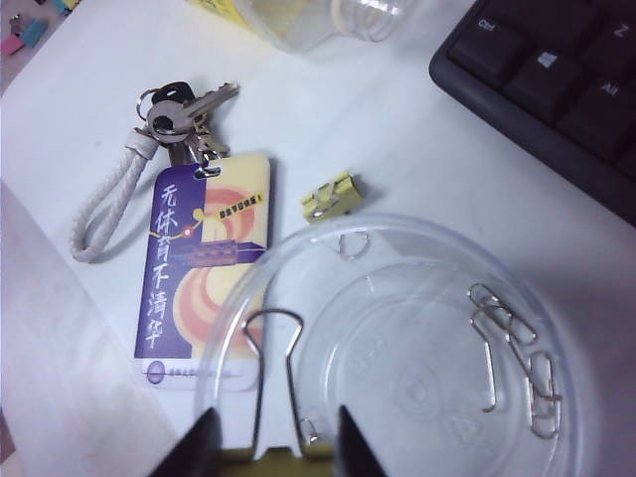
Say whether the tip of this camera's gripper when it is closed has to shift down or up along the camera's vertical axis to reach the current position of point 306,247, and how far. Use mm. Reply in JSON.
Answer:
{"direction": "up", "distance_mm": 32}

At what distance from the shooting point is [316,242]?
0.666ft

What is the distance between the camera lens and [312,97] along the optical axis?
0.225 m

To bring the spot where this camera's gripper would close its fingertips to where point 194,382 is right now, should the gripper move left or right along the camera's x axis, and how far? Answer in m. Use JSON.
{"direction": "left", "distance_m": 0.050}

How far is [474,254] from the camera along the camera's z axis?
0.175m

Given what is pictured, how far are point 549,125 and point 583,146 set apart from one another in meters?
0.014

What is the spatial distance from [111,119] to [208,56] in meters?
0.074

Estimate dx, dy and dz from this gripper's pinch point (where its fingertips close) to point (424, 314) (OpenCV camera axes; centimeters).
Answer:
(4.8, -0.7, 8.1)

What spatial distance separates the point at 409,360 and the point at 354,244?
0.053 metres

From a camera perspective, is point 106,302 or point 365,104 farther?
point 106,302

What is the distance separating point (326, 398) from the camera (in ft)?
0.599

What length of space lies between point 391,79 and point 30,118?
25.6cm

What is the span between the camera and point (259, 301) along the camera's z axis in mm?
201

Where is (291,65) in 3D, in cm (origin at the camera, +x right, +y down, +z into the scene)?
(-1.7, -9.0, 23.6)

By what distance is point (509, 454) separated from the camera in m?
0.153

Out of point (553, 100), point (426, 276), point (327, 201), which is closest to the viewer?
point (553, 100)

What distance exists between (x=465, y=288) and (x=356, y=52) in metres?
0.127

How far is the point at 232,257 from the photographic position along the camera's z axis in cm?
21.1

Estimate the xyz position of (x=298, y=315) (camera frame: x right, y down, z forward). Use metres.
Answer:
(-0.011, 0.034, 0.197)

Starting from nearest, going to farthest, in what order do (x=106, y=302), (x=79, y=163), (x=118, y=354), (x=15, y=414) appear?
(x=106, y=302) < (x=79, y=163) < (x=118, y=354) < (x=15, y=414)

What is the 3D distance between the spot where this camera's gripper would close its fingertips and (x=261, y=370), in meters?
0.103

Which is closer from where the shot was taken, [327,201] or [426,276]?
[426,276]

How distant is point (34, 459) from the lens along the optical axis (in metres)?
0.305

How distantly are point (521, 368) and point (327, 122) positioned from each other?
0.135 meters

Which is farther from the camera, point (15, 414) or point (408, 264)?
point (15, 414)

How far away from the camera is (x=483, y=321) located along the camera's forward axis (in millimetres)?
167

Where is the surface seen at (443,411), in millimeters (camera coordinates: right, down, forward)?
(43, 63, 165)
